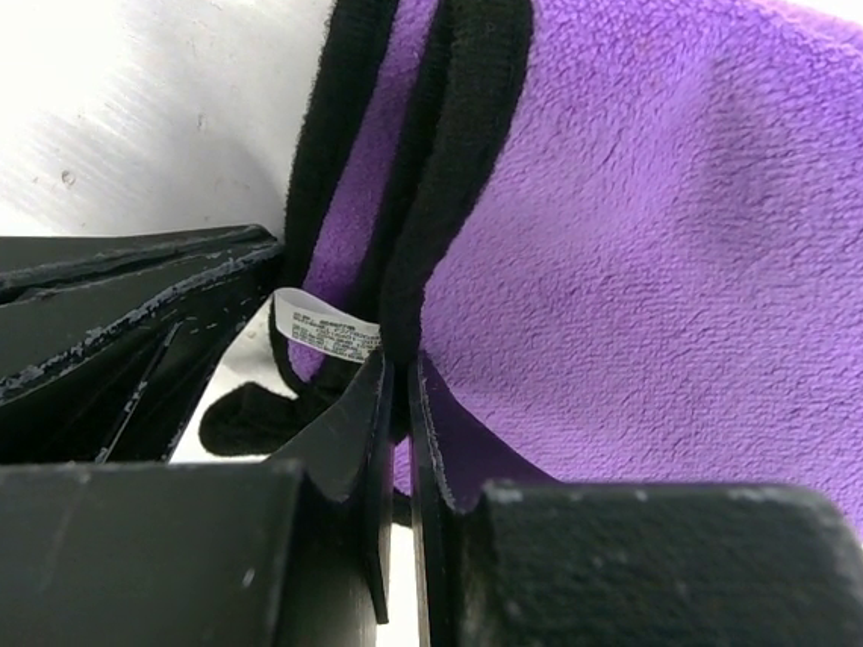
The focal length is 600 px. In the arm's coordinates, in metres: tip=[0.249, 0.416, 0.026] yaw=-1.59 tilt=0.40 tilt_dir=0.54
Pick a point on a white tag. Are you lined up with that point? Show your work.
White tag: pixel (306, 320)
Where the gripper would land: (401, 364)
Offset right in the picture ~ -0.023 m
Offset up in the picture ~ 0.013 m
Picture right, in the arm's axes = (cos(yaw), sin(yaw)) = (cos(-1.59), sin(-1.59)) = (-0.019, -1.000)
Picture up, in the arm's axes = (-sin(yaw), cos(yaw)) = (1.000, -0.019)
Move = offset right * picture right + offset up * picture up = -0.023 * (-0.019, -1.000) + 0.013 * (1.000, -0.019) = (0.013, 0.023) m
New position = tip + move = (0.249, 0.416) + (0.013, 0.023) = (0.262, 0.439) m
Distance to move = sqrt(0.013**2 + 0.023**2) = 0.026 m
Lined up (within 0.02 m)? 0.026 >= 0.02, so no
